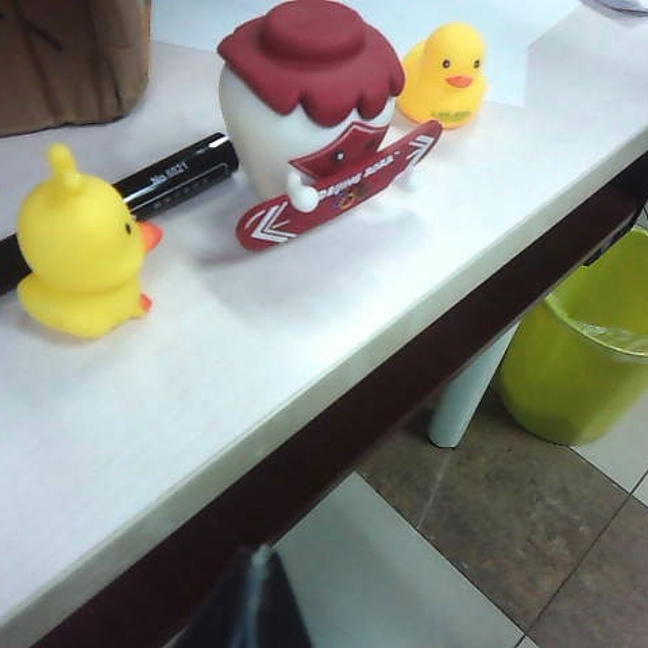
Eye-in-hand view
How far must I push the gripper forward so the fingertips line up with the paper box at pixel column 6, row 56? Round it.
20 cm
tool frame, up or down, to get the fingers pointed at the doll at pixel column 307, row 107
up
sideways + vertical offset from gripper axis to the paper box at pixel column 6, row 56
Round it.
left 12 cm and up 5 cm
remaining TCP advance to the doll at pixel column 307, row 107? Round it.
14 cm
